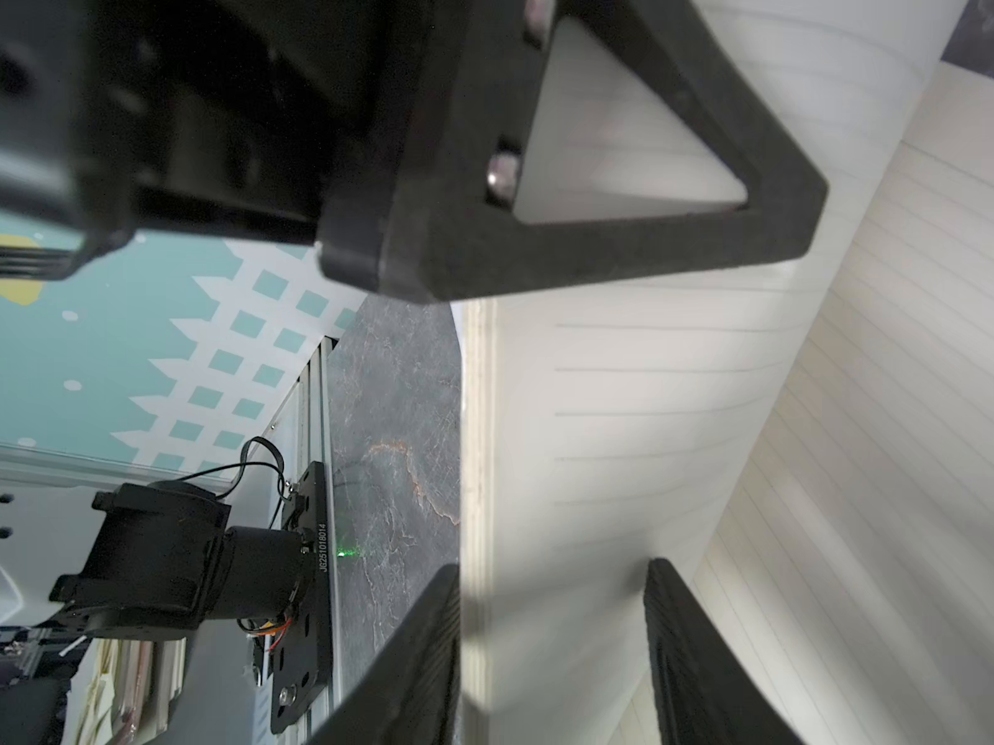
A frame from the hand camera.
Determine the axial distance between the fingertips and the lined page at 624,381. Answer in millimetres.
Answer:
13 millimetres
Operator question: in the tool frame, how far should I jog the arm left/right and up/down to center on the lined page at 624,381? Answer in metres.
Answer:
right: 0.014 metres, then up: 0.045 metres
